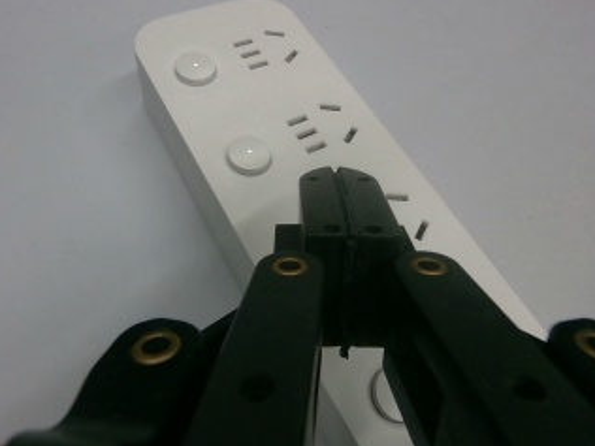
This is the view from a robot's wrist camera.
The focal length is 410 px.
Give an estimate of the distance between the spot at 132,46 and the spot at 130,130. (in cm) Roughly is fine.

5 cm

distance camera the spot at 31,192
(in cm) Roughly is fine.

15 cm

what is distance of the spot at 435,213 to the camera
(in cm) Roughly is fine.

14 cm

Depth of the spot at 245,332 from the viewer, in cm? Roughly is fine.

6 cm

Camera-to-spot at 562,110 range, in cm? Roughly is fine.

21 cm

